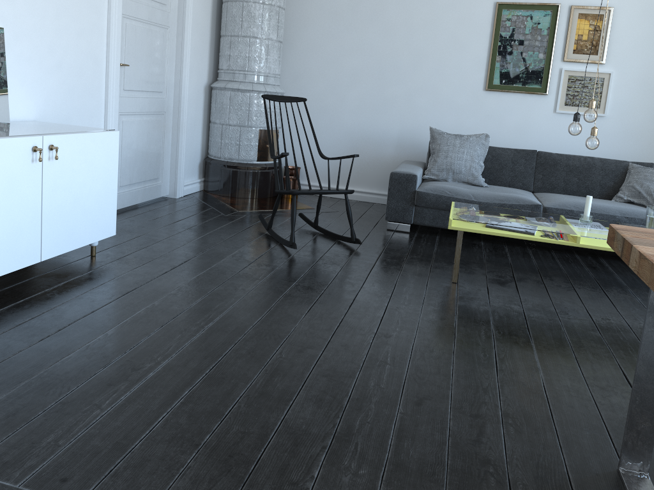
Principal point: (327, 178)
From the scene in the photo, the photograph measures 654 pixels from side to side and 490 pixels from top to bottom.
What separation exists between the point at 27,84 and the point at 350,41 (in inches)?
125

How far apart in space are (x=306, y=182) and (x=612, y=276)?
10.00ft

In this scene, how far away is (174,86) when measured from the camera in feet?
16.2

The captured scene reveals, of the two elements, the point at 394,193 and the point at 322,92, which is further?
the point at 322,92

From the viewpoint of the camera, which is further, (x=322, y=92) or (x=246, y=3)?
(x=322, y=92)

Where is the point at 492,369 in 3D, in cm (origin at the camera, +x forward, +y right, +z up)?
(227, 67, -77)

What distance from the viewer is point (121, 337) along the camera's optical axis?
2.26 m

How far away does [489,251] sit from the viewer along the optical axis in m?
4.18

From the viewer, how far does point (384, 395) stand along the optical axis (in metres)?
1.99

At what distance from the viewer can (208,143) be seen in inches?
221

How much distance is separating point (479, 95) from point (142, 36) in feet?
10.1

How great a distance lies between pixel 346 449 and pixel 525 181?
12.3ft

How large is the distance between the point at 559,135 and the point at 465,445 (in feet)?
13.4

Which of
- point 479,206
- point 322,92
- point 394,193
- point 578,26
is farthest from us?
point 479,206

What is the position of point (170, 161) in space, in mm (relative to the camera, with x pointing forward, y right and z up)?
(5033, -1403, 146)

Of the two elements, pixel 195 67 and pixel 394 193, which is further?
pixel 195 67

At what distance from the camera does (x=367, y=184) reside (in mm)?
5723

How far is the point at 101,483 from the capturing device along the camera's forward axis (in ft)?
4.73

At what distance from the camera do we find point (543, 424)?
1.90 m

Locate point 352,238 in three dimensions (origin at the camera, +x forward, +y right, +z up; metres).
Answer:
(3.95, 0.18, -0.43)

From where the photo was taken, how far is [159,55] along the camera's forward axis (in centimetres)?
466

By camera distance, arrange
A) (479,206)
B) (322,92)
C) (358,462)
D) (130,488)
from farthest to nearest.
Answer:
(479,206) → (322,92) → (358,462) → (130,488)

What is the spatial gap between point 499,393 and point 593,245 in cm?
133
